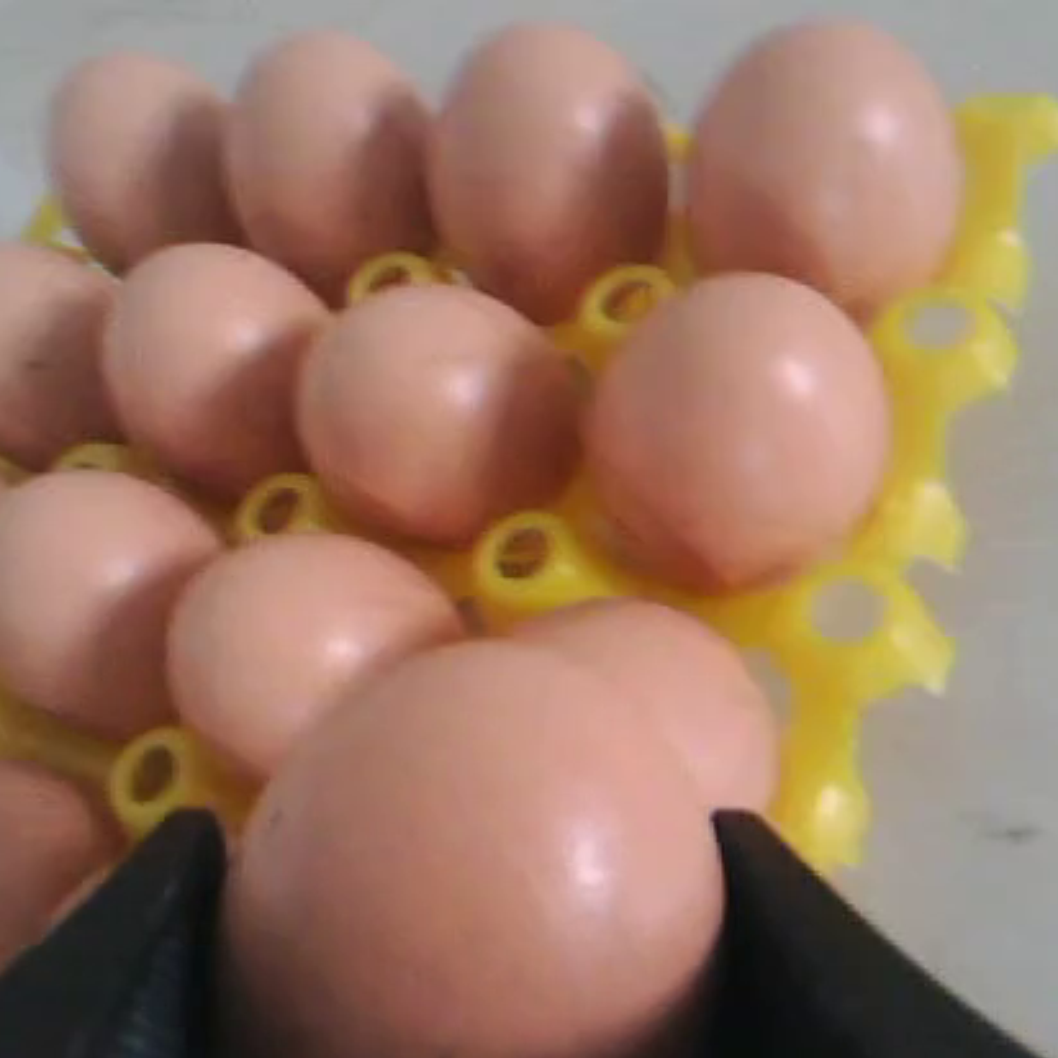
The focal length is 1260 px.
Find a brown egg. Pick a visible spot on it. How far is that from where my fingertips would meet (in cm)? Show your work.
Where the fingertips would meet: at (463, 901), depth ≈ 12.0 cm
Brown egg: at (476, 897), depth ≈ 8.9 cm
Forward = object depth − fingertip depth = 8.9 − 12.0 = -3.1 cm
Right of the fingertips ≈ 0.1 cm
Down from the fingertips ≈ -0.9 cm
Distance = √(forward² + right² + down²) = √((-3.1)² + 0.1² + (-0.9)²) = 3.2 cm
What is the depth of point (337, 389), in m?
0.20
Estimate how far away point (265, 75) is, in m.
0.23
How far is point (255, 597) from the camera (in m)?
0.18
